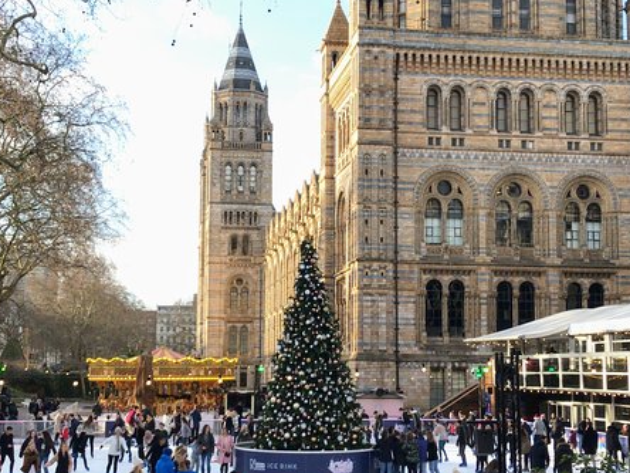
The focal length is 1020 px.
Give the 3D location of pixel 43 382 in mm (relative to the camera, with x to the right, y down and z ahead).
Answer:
(-18753, 10088, 69798)

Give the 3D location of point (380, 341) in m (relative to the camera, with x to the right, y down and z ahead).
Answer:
(2.95, 4.70, 45.61)

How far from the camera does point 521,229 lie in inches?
1895

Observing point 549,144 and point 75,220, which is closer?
point 75,220

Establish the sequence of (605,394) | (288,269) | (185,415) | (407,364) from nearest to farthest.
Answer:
1. (605,394)
2. (185,415)
3. (407,364)
4. (288,269)

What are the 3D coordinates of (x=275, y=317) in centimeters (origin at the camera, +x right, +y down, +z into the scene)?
(-296, 613, 7698)

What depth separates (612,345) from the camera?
34704 millimetres

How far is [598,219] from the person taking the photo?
48495 millimetres

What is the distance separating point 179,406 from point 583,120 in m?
23.0

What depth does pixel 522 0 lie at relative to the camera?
5046 centimetres

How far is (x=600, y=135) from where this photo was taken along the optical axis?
159ft

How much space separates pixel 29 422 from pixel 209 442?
12.8 metres

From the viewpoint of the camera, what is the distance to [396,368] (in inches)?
1798

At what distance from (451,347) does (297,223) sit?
74.2 ft

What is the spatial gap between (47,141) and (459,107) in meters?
25.4

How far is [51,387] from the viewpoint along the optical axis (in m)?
70.1

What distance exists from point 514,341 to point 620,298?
790 cm

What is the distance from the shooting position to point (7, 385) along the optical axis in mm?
62577

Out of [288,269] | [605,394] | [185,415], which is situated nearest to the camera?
[605,394]

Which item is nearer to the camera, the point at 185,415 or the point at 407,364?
the point at 185,415

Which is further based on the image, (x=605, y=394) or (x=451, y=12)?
(x=451, y=12)

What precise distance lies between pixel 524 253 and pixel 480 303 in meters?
3.30

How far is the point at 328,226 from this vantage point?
5381 centimetres
